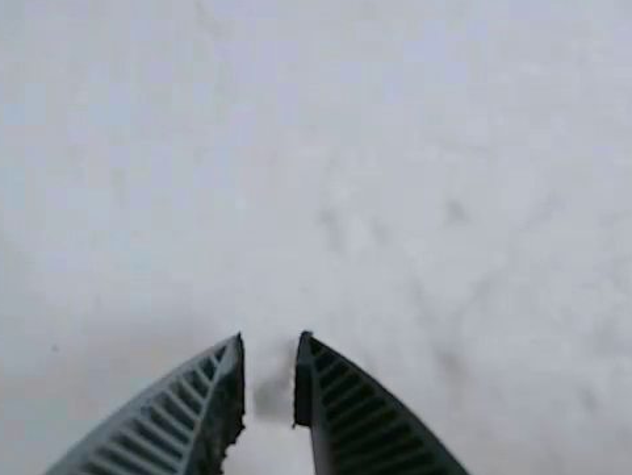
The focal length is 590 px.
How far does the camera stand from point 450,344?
0.526 ft

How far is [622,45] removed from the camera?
0.574 feet

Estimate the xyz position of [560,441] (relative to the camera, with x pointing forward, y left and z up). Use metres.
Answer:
(0.154, -0.062, -0.052)

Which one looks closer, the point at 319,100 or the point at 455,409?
the point at 455,409

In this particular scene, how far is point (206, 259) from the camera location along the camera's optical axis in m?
0.170

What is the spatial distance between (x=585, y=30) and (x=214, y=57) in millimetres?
108

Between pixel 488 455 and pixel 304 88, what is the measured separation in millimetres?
114

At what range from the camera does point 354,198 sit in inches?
6.70

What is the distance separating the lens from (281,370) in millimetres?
161

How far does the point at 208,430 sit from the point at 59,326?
88 mm

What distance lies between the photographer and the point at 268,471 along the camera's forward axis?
0.156 meters

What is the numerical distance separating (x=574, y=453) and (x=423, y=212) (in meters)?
0.072

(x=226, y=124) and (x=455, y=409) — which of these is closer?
(x=455, y=409)

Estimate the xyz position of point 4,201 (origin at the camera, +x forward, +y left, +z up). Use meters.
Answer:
(0.178, 0.096, 0.011)

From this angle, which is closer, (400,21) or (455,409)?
(455,409)

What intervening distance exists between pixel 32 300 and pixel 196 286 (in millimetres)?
50

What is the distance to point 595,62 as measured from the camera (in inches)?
6.86

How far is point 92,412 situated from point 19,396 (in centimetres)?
2.3

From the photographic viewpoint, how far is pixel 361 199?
0.170 metres

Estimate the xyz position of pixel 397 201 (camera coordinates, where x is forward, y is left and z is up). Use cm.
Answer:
(16.9, -2.3, 1.0)

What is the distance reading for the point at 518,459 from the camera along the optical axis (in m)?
0.154
